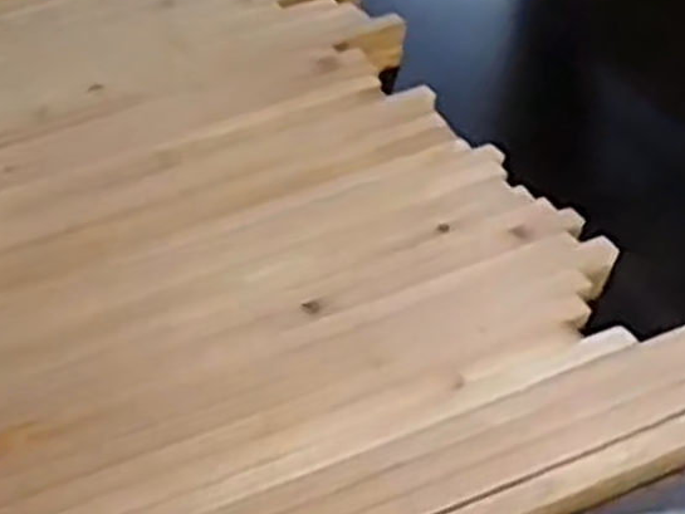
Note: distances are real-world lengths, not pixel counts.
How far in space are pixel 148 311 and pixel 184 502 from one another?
159mm

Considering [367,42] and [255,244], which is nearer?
[255,244]

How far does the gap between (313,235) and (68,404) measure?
0.24 meters

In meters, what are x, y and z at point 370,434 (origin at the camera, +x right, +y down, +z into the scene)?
(0.016, 0.115, 0.629)

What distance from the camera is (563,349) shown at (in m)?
0.70

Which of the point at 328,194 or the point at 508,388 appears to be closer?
the point at 508,388

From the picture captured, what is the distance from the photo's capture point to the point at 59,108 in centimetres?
83.2

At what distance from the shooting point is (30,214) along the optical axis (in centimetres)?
73.0

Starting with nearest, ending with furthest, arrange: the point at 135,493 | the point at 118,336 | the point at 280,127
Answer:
the point at 135,493
the point at 118,336
the point at 280,127

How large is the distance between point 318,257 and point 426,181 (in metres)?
0.12

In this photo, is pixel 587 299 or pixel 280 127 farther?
pixel 280 127

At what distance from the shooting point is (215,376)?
648mm

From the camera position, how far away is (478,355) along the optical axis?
2.244 ft

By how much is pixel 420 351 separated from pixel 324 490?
0.13 meters

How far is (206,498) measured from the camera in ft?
1.90

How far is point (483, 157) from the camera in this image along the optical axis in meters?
0.83

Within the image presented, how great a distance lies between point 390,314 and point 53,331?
23.9cm

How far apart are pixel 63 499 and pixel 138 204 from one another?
279mm

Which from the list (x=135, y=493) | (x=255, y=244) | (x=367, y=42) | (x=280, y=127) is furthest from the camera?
(x=367, y=42)

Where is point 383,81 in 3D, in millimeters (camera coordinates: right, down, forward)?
(31, -157, 920)

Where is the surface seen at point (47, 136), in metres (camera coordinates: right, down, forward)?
(-0.254, -0.107, 0.808)

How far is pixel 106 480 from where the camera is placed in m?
0.57

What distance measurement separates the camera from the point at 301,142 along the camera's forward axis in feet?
2.74
